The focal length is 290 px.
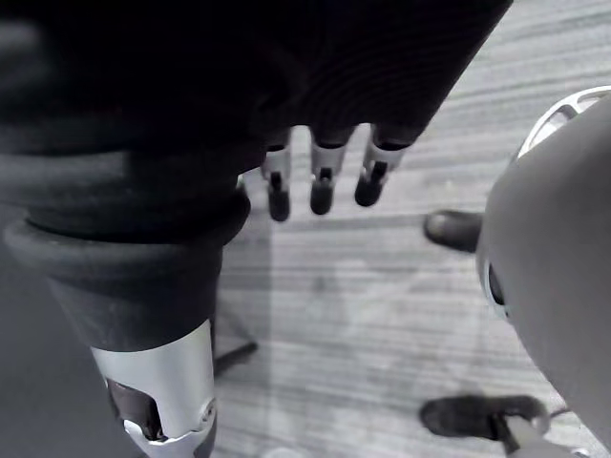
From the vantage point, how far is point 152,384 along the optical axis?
0.078m

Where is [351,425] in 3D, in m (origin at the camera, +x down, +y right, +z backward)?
(0.371, 0.110, -0.580)

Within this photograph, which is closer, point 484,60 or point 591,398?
point 591,398

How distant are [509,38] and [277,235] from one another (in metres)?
0.566

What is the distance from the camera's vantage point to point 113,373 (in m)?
0.077

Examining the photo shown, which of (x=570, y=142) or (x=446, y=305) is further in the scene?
(x=446, y=305)

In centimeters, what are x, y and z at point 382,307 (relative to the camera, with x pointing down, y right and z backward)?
(13.1, 16.7, -56.5)

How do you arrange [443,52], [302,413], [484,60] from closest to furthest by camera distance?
[443,52] < [484,60] < [302,413]

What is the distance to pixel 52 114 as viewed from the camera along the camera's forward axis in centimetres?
3.9

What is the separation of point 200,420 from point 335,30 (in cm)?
14.5

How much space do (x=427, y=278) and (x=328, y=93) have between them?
528 mm

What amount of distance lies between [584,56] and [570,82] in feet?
0.154

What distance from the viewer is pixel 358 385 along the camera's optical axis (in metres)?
0.578

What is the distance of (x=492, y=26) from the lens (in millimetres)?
65

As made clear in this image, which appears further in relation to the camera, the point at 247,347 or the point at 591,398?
the point at 247,347

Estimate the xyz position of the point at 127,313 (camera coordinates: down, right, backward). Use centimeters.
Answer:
(1.7, -4.0, -6.8)

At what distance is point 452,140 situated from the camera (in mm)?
522

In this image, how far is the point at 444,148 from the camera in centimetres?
52.7

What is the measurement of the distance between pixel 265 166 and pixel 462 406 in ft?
1.897

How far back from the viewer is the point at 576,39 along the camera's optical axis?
0.452 m

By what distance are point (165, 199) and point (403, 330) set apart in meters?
0.570

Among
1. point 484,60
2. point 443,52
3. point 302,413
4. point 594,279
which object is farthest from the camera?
point 302,413

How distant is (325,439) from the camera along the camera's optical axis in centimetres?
60.1
